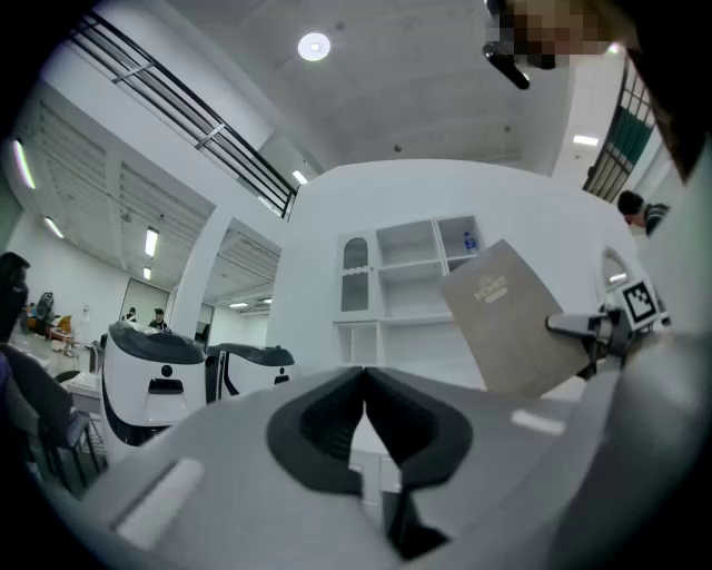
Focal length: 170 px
distance camera point (329, 145)
I need it in feet. A rough figure will do. Just the number.
11

the depth at point (243, 262), in feet? A rough figure will do. Just the number.
10

Report the depth value at point (237, 208). I need it in feet. A rough figure will do. Just the number.
6

Looking at this photo, is point (221, 258) farther from the camera than point (427, 307)? Answer yes or no.
Yes

Tell me how far into the scene point (218, 193) sits, measured from the camera. I need it in feet. A rough figure will do. Just the number.
5

Please tell me the depth of point (383, 131) as seen from the camera. I need it in feet. A rough figure will do. Just the number.
10

Distance of point (243, 262) relative to point (427, 307), in feet? A rough figure will do. Just the number.
11

Estimate the distance that separates point (221, 258) and point (218, 193). I need it in feet. A rough figure will do. Just the number.
6

